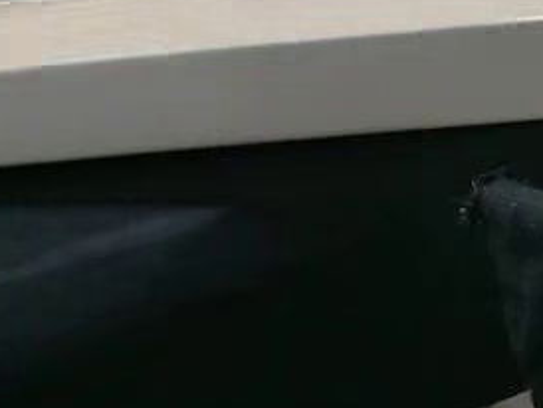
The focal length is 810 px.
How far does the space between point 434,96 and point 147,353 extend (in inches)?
4.55

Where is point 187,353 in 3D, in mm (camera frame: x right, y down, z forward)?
(-26, 46, 244)

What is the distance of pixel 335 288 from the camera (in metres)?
0.252

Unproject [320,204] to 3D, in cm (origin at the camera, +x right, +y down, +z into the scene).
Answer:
(1.4, 0.0, 24.4)

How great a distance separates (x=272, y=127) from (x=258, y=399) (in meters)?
0.087

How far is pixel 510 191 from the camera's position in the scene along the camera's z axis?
103 mm

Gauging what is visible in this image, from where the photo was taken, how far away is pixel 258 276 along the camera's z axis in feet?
0.794

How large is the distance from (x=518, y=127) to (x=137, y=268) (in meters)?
0.124

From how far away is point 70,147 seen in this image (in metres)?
0.250

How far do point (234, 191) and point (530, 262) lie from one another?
0.522 feet

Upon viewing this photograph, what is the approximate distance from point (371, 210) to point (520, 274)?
0.152 meters

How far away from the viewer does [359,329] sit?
0.861 ft

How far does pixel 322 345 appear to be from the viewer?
260 millimetres

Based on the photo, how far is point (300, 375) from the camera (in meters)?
0.263

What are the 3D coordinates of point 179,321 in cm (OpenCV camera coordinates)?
(-2.8, 3.5, 23.8)

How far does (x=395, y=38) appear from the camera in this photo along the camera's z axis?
0.769 feet

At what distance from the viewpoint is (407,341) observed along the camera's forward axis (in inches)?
10.66

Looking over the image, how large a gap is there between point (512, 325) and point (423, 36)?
5.86 inches
